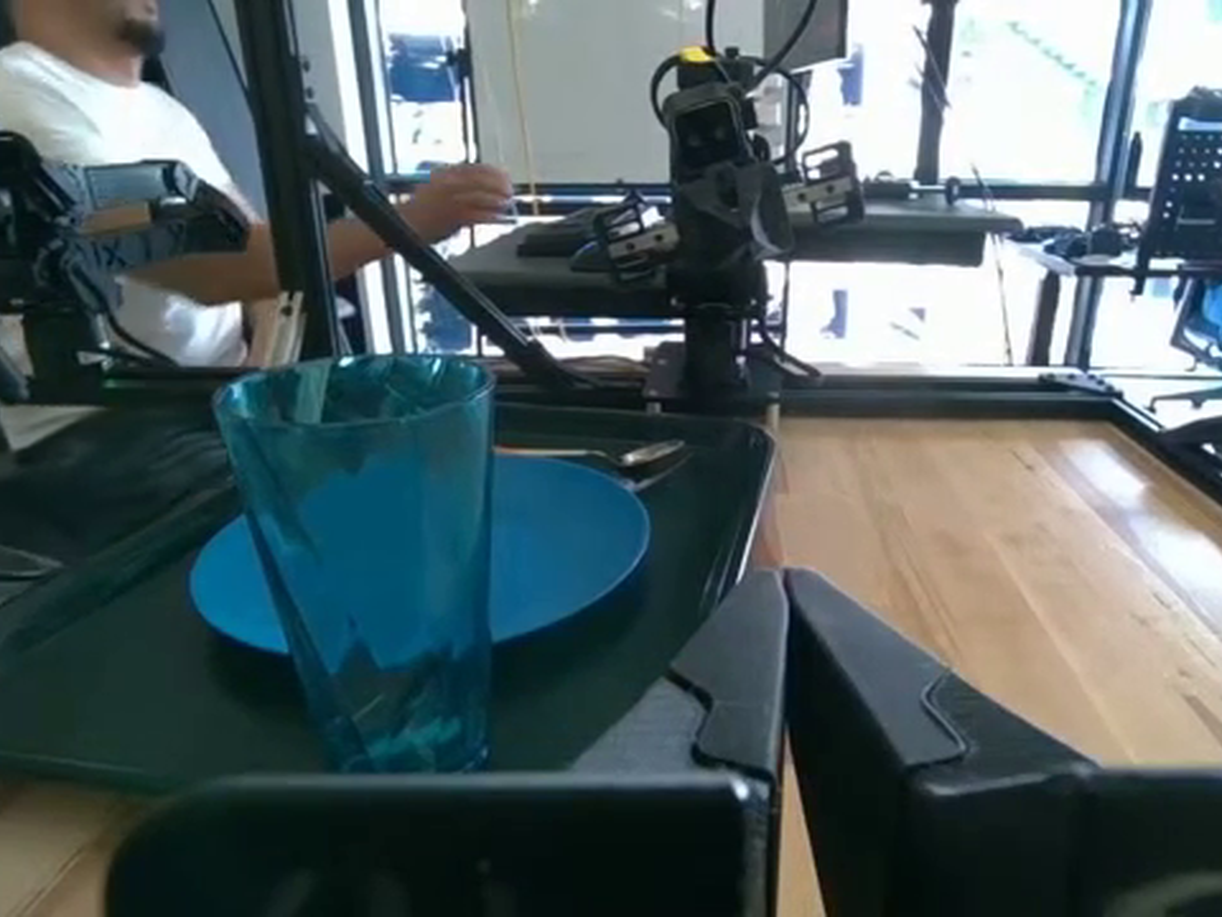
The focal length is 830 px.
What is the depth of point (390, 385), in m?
0.313
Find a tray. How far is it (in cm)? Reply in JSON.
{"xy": [92, 689], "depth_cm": 36.9}
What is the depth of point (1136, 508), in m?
0.583
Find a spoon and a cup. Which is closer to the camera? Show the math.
Spoon: pixel (653, 454), depth ≈ 63.9 cm
Cup: pixel (357, 431), depth ≈ 24.5 cm
Comparison: 24.5 < 63.9
Closer to the camera: cup
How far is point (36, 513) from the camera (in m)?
0.554
